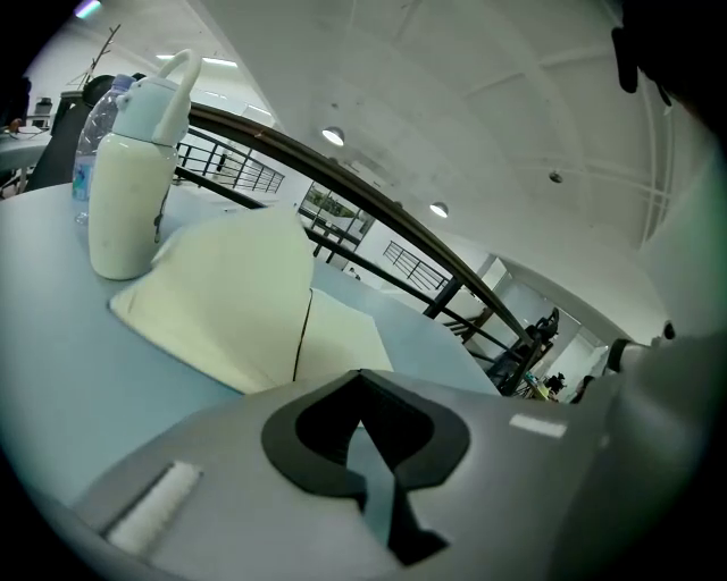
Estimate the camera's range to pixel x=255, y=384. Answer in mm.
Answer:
Roughly 113 mm.
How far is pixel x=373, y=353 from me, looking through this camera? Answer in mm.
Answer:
Maybe 242 mm.
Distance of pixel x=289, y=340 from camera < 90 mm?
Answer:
no
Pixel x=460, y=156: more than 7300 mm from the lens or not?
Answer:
no
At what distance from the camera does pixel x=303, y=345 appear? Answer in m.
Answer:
The depth is 0.178 m.
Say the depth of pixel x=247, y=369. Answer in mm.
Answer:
Somewhere near 119 mm.
